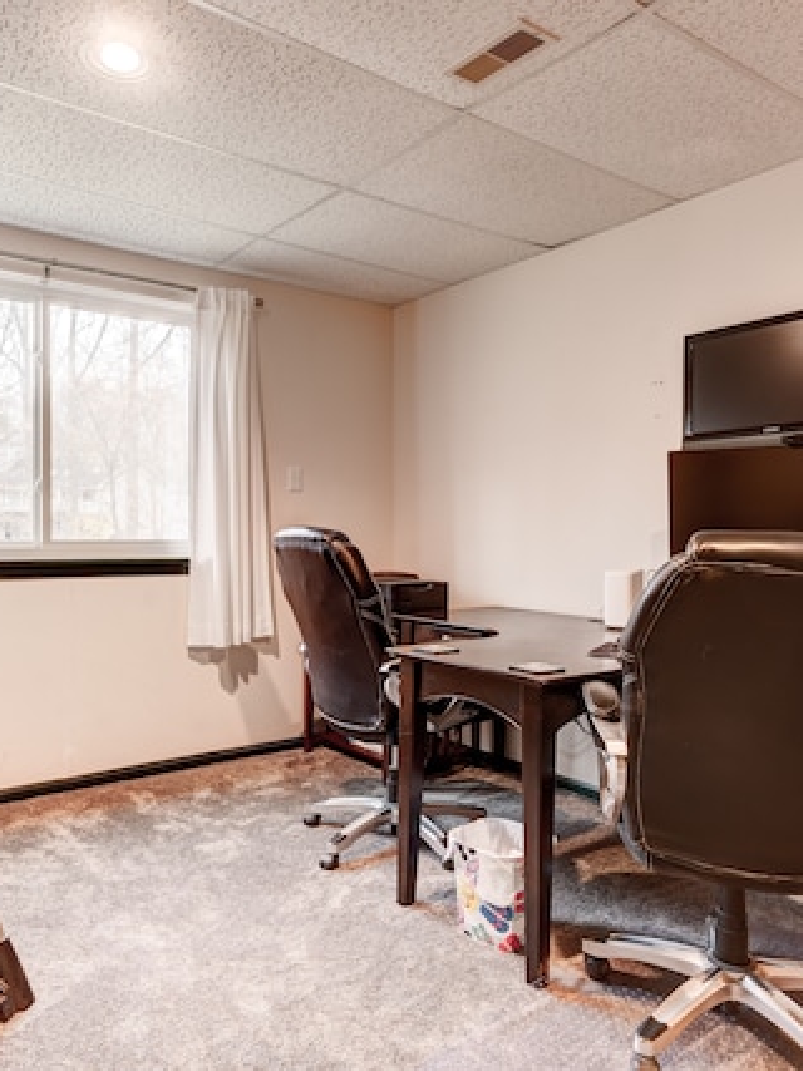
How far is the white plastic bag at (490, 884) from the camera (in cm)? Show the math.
Edge pixels: (496, 816), (496, 949)
True span ~ 34.9 cm
Span in pixels = 949 - 816 = 133 px
Focal length ~ 820 px
Distance from the camera = focal length * true span / span in pixels = 820 * 34.9 / 133 = 215.2 cm
